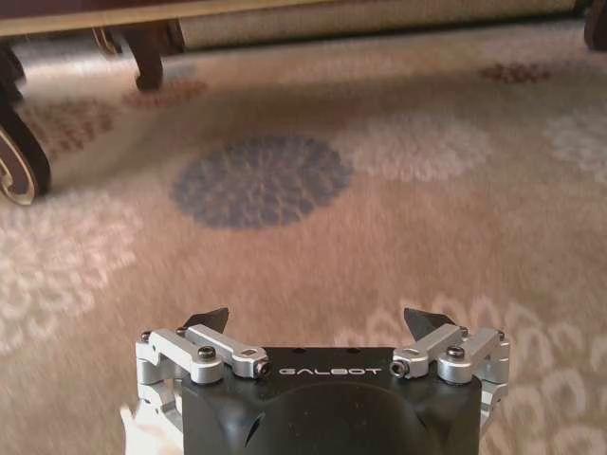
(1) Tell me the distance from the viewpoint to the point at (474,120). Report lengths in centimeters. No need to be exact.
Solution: Roughly 86 centimeters.
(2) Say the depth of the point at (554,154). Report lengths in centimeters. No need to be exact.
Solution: 72 centimeters, roughly.
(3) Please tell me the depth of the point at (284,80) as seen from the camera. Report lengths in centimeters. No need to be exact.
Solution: Somewhere near 125 centimeters.
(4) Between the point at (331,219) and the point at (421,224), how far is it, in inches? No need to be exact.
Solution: Just about 6 inches.
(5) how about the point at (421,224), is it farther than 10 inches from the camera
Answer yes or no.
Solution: yes
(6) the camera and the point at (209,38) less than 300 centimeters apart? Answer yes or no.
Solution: yes
